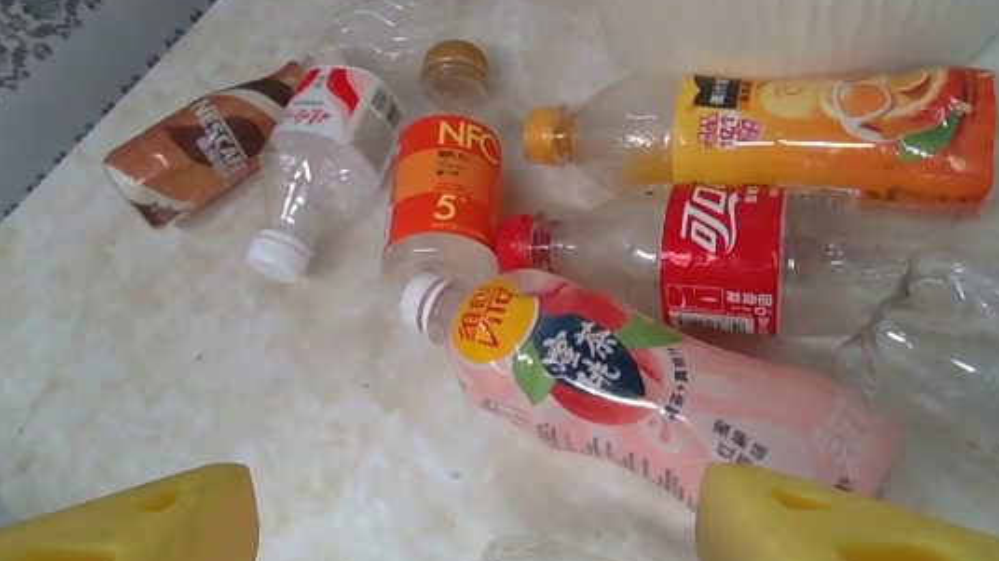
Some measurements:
After a vertical flip (top swapped with bottom), which half of the image would the orange juice bottle near 903,135 be in, right or left?
Answer: right
Which way should I push the orange juice bottle near 903,135 to get it farther from the orange NFC bottle near 446,176: right or left, from the camera's view?
Answer: right
